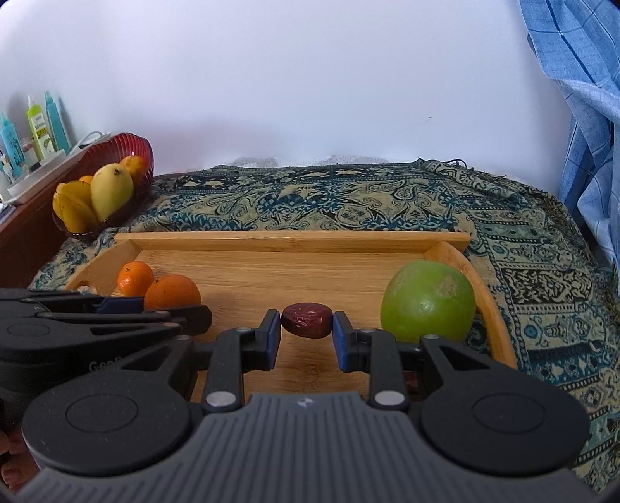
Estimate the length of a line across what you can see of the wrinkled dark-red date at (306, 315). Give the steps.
Actual size ~ 1.8 cm
Opposite edges: (305, 337), (307, 302)
Size in the image = sqrt((307 - 305)**2 + (337 - 302)**2) = 35 px
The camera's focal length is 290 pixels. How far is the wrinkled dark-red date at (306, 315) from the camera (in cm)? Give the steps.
Distance = focal length * actual size / size in the image = 290 * 1.8 / 35 = 14.9 cm
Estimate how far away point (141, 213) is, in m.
0.396
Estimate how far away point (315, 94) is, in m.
0.450
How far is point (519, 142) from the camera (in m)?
0.409
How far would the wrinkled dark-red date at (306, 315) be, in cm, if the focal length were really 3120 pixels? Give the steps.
Distance = focal length * actual size / size in the image = 3120 * 1.8 / 35 = 160.5 cm
